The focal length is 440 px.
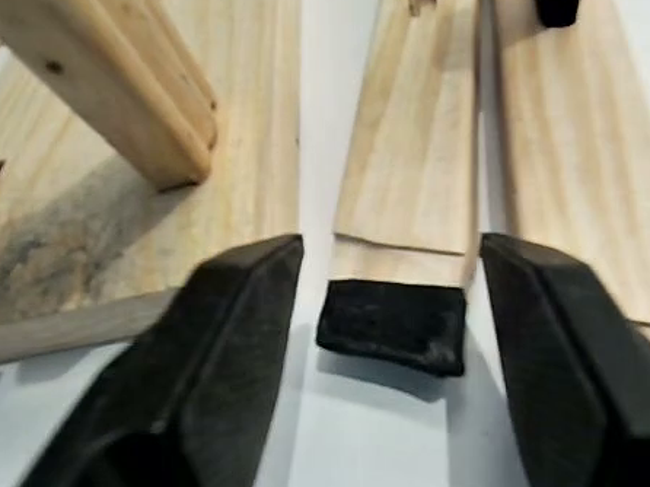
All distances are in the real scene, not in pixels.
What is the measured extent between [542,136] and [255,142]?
0.085m

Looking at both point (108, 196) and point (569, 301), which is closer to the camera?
point (569, 301)

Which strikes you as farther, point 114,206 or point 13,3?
point 114,206

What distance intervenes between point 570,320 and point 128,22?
0.379 ft

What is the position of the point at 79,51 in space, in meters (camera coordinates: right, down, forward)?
(-0.052, -0.041, 0.100)

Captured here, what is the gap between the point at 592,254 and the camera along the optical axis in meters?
0.095

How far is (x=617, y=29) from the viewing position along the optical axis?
121 millimetres

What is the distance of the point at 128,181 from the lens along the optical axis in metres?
0.152

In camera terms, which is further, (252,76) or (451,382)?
(252,76)

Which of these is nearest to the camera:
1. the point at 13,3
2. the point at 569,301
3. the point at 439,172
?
the point at 569,301

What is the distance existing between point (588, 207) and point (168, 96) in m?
0.111

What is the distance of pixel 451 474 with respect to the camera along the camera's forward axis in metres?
0.097

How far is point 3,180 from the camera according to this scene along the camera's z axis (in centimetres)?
18.1

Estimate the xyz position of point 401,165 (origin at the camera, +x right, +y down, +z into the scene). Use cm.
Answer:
(2.2, -2.2, 12.4)

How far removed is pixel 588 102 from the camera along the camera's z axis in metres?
0.113

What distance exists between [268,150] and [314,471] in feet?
0.299

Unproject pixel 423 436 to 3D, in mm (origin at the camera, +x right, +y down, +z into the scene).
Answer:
(23, 45, 103)

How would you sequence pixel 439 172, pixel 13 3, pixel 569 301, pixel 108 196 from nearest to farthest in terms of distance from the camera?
pixel 569 301, pixel 13 3, pixel 439 172, pixel 108 196

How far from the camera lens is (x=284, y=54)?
176mm

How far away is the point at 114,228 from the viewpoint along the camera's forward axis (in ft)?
0.468

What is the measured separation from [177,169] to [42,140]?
0.086 meters

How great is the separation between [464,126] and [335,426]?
0.088 m

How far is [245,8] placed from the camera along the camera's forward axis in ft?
0.607
